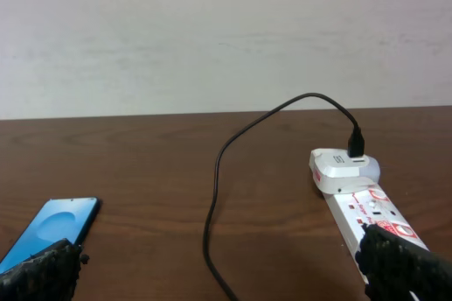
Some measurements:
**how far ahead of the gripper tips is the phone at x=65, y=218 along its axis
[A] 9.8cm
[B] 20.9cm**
B

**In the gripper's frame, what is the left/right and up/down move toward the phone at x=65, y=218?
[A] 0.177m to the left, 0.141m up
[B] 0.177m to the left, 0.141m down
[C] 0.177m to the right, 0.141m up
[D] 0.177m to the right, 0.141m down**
B

